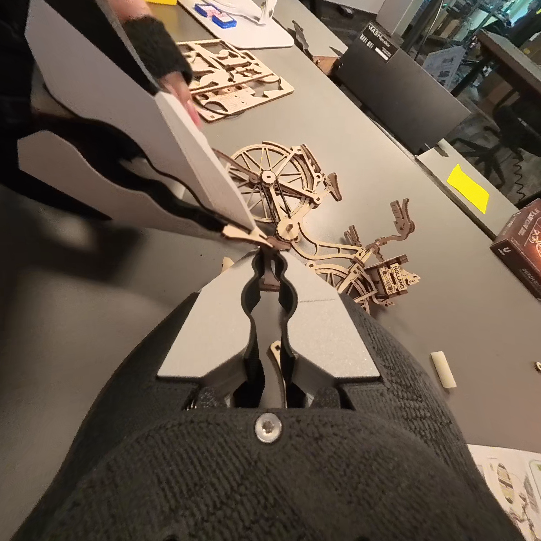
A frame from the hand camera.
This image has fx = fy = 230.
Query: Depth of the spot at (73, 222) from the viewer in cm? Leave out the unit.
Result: 14.6
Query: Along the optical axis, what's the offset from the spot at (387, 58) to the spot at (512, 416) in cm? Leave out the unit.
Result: -21.7
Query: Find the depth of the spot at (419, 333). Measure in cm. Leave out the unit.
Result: 20.6
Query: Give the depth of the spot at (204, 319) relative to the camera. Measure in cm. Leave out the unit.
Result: 8.3
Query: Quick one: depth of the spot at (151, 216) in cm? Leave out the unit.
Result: 11.1
